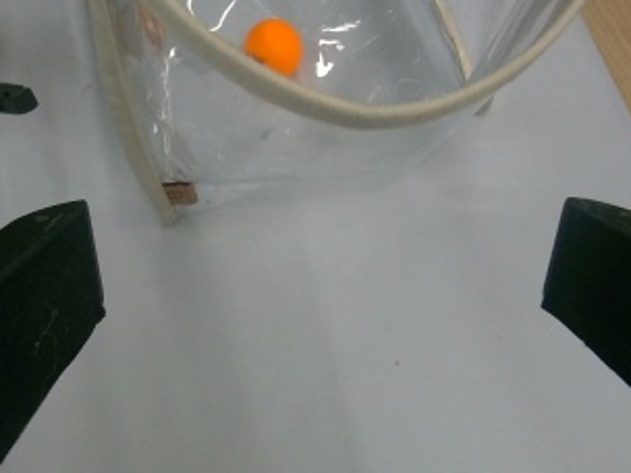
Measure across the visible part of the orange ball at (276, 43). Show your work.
Actual size ≈ 3.7 cm
Opposite edges: (252, 31), (302, 56)
Apparent size = sqrt((302 - 252)^2 + (56 - 31)^2) = 56 px
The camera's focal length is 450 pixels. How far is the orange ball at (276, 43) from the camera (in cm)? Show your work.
Distance from the camera = focal length * actual size / apparent size = 450 * 3.7 / 56 = 29.7 cm
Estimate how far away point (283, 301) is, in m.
0.299
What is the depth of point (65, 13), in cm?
34.5
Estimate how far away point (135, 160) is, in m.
0.220
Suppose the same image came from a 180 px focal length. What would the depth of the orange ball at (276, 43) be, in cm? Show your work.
Distance from the camera = focal length * actual size / apparent size = 180 * 3.7 / 56 = 11.9 cm
